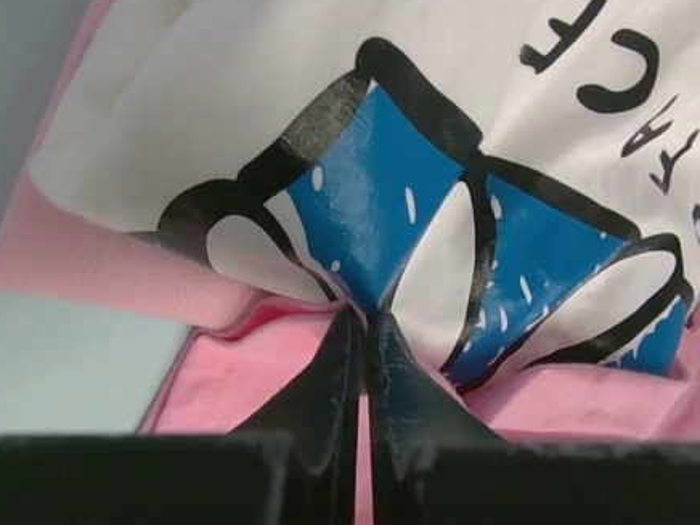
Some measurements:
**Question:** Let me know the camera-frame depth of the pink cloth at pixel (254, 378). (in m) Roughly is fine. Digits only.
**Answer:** 0.19

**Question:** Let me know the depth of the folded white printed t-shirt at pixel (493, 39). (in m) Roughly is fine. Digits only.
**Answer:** 0.13

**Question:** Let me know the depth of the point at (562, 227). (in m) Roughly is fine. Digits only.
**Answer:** 0.17

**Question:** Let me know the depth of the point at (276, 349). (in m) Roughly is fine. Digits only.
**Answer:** 0.18

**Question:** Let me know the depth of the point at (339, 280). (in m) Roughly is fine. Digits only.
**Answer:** 0.13

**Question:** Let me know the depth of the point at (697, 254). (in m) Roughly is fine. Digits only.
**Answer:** 0.22

